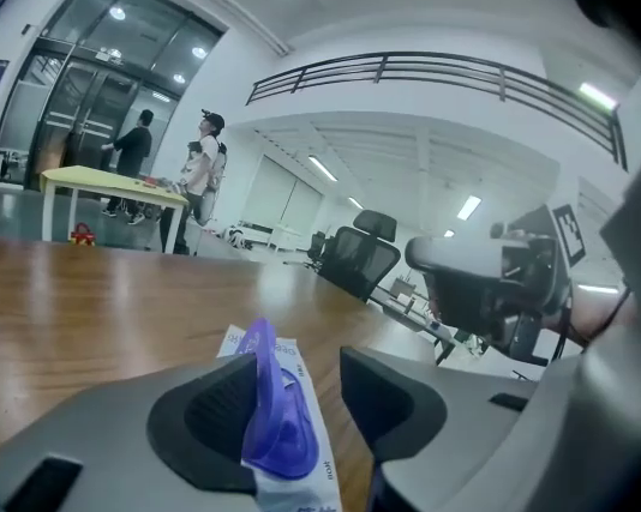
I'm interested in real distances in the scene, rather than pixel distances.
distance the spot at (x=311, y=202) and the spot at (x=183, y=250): 17.4 feet
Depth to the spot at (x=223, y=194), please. 12.5 feet
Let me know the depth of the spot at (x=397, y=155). 8.9 feet
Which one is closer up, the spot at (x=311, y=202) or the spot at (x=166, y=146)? the spot at (x=166, y=146)
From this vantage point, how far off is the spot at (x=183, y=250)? 5.0 feet
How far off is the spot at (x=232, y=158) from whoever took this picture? 11.9 feet
